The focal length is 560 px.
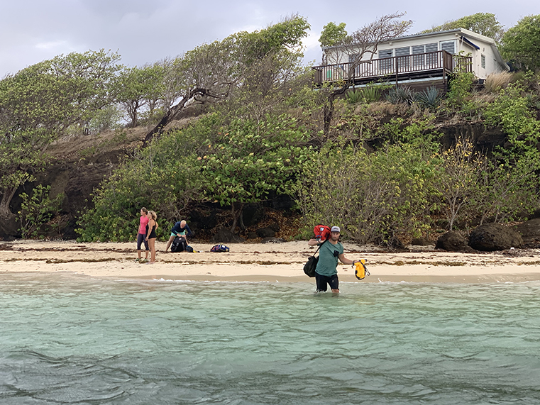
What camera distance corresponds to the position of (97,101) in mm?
31413

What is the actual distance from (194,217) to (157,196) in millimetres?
2112

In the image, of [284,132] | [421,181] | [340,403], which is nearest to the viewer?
[340,403]

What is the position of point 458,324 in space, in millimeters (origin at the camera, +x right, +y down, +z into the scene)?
(2993, 1943, 8833)

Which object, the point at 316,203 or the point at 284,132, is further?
the point at 284,132

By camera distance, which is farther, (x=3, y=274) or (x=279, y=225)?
(x=279, y=225)

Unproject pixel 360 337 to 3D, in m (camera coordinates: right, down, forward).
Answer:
(1.34, 1.99, 8.21)

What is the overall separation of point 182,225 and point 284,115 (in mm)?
8910

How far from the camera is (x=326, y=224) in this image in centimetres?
1873

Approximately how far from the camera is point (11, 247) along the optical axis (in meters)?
22.2

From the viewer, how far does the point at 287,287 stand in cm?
1225

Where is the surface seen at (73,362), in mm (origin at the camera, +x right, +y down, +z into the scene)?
(-2522, 2058, 7150)

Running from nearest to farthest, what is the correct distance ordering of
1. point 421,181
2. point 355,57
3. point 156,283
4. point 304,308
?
point 304,308
point 156,283
point 421,181
point 355,57

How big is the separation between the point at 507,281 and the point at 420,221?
685 cm

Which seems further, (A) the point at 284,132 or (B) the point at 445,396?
(A) the point at 284,132

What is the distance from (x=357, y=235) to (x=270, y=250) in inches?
118

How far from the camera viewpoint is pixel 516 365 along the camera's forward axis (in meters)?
6.91

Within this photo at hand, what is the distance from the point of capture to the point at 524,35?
37.7 meters

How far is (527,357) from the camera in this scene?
23.6ft

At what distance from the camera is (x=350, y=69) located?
28424 mm

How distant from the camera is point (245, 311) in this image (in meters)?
9.95

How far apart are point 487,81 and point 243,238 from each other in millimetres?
17479

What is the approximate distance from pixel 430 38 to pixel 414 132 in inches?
530
